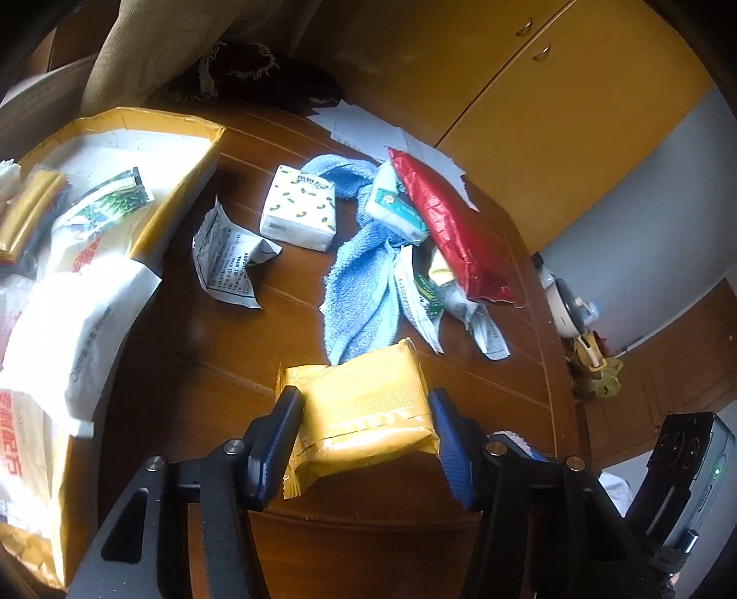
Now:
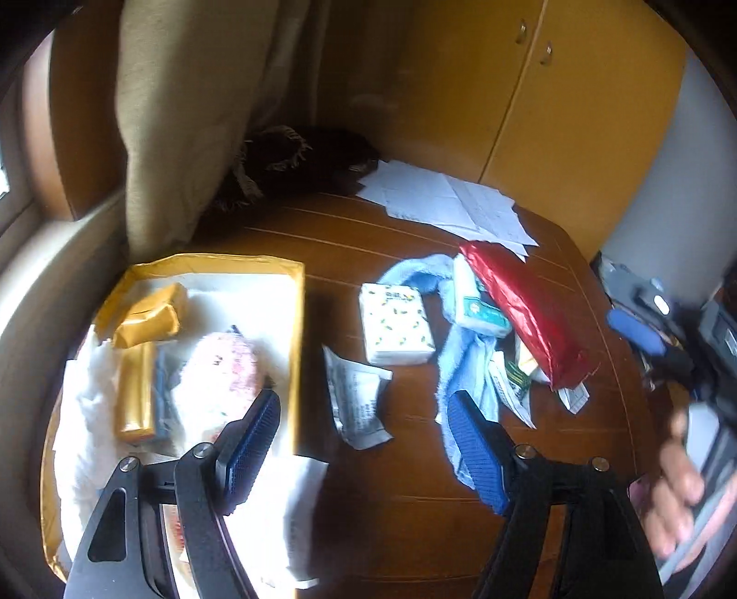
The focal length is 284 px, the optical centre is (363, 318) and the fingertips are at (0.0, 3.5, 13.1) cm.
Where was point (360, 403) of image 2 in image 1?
[233, 256]
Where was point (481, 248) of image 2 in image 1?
[410, 157]
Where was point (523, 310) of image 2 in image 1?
[443, 214]
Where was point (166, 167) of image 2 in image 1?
[144, 28]
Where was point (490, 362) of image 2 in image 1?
[397, 264]
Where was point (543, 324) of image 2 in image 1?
[464, 232]
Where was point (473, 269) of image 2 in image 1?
[397, 172]
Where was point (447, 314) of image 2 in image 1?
[360, 217]
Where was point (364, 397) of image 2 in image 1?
[239, 252]
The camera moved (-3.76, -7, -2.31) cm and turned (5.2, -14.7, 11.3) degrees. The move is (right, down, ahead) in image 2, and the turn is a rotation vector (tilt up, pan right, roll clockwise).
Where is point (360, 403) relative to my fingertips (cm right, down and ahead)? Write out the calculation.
Match in image 1: (233, 256)
Lens distortion: small
With the camera's turn undone = (233, 256) rotated by (-5.2, 14.7, -11.3) degrees = (308, 304)
Disparity in y = 304 − 403 = -99 px
Pixels from centre = 304 − 318 = -14 px
Depth = (focal length × move down − pixels from centre × move ahead) / disparity = (284 × (-7) − (-14) × (-2.31)) / (-99) = (-1988 − 32.34) / (-99) = -2020.34 / (-99) = 20.4 cm
Right of the camera ≈ -0.2 cm
Down from the camera ≈ 6.3 cm
Offset = (right, down, depth) − fingertips = (-0.2, 6.3, 20.4) − (0.0, 3.5, 13.1) = (-0.2, 2.8, 7.3) cm
Between the fingers? no
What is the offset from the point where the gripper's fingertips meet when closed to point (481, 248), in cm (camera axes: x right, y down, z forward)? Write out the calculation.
Match in image 1: (410, 157)
Lens distortion: too large to triangulate
Estimated depth ≈ 24.6 cm
Right of the camera ≈ 11.0 cm
Down from the camera ≈ -6.6 cm
Offset = (right, down, depth) − fingertips = (11.0, -6.6, 24.6) − (0.0, 3.5, 13.1) = (11.0, -10.1, 11.5) cm
Between the fingers? no
